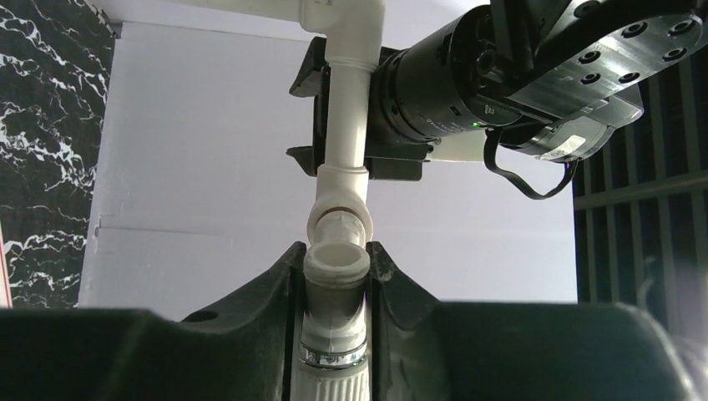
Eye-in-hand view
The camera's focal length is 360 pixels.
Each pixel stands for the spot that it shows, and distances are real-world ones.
distance from the point at <461, 342> to the point at <266, 178> - 70 centimetres
distance camera to the point at <667, 187> - 180 centimetres
range to the point at <96, 280> - 62 centimetres
the point at <253, 256> depth beyond the point at <529, 123> - 49 centimetres
depth reading for the point at <266, 178> - 71 centimetres
shallower of the point at <166, 25> and the point at <461, 342> - the point at <461, 342>
